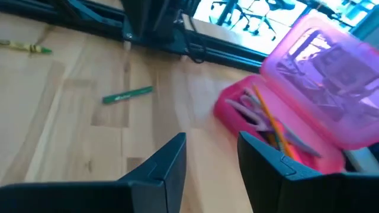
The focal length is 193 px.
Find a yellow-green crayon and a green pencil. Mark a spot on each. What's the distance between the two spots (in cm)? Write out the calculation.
Yellow-green crayon: pixel (24, 48), depth ≈ 25.5 cm
Green pencil: pixel (128, 94), depth ≈ 27.1 cm
Difference in the image plane ≈ 14.7 cm
Depth difference = 27.1 - 25.5 = 1.6 cm
Total distance = sqrt(difference in the image plane^2 + depth difference^2) = sqrt(14.7^2 + 1.6^2) = 14.8 cm
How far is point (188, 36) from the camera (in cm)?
39.3
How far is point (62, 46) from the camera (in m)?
0.28
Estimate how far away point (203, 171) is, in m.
0.25
